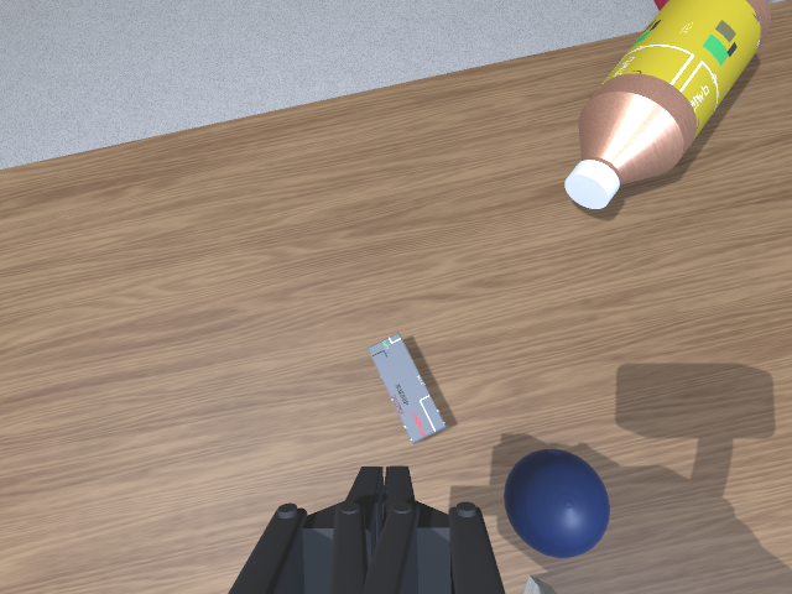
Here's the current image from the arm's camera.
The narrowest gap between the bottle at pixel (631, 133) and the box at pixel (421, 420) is 14 cm.
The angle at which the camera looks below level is 71°.
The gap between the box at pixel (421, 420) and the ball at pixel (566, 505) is 4 cm.
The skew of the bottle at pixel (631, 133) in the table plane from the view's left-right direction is 52°.
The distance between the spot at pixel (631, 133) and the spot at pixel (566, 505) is 22 cm.
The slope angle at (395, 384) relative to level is 0°.
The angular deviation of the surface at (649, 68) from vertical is 69°.
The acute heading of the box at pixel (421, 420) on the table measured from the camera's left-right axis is 64°.
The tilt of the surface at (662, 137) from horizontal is 50°.
